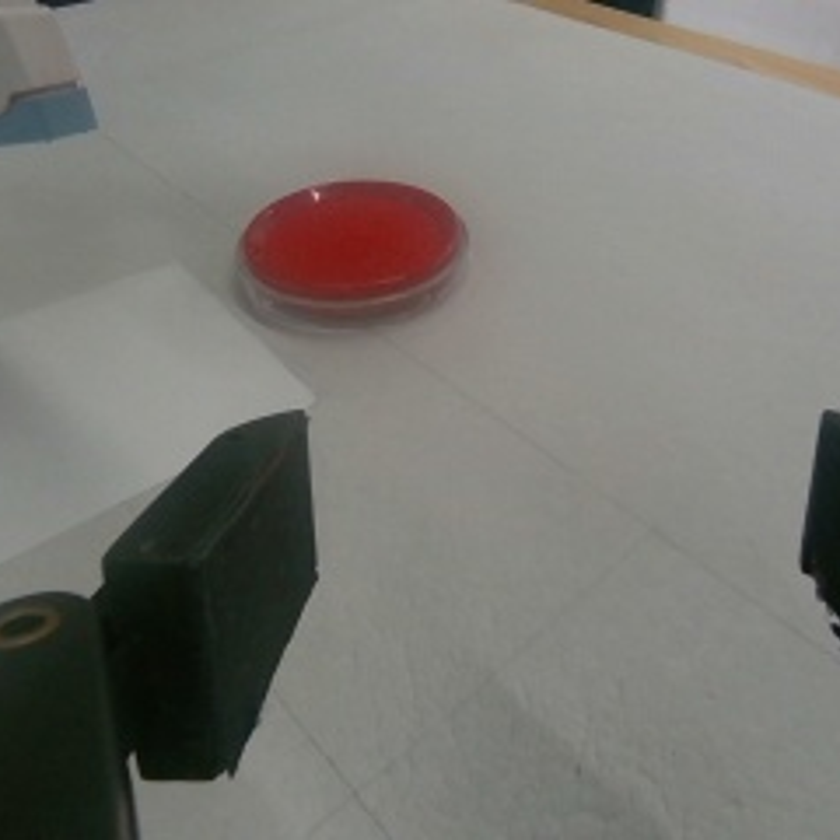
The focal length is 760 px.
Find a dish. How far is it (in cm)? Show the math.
Position in the image: (351, 239)
Endpoints: (239, 248), (463, 248)
Size in pixels = 463 − 239 = 224 px
True size ≈ 7.6 cm
Distance = focal length × true size ÷ size in pixels = 760 × 7.6 ÷ 224 = 25.8 cm
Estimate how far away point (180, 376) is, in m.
0.231
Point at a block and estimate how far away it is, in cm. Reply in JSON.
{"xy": [15, 78], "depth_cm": 14.4}
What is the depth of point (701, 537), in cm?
18.7
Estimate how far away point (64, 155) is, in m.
0.345
